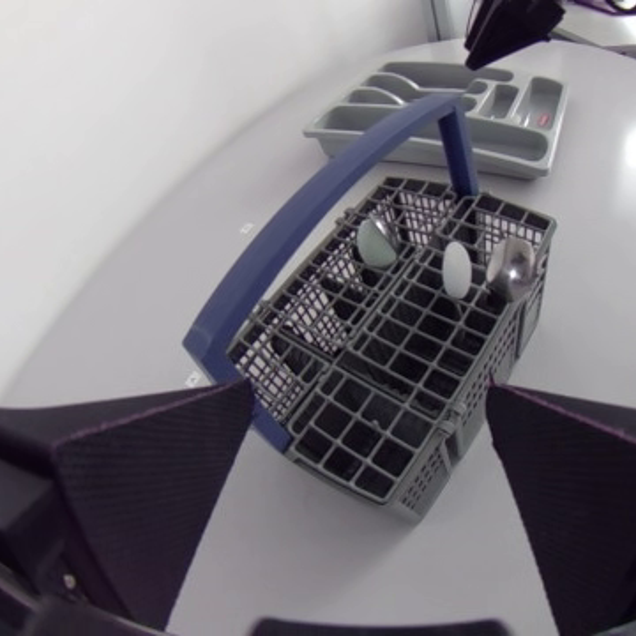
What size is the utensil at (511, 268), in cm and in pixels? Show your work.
Physical size ≈ 3.5 cm
Edges: (505, 301), (518, 238)
Size in pixels = sqrt((518 - 505)^2 + (301 - 238)^2) = 64 px
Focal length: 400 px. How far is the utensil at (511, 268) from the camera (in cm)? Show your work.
Depth = focal length * physical size / size in pixels = 400 * 3.5 / 64 = 21.9 cm
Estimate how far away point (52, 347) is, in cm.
49.1
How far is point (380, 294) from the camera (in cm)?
24.9
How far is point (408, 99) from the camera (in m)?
0.661
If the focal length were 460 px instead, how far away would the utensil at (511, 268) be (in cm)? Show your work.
Depth = focal length * physical size / size in pixels = 460 * 3.5 / 64 = 25.2 cm
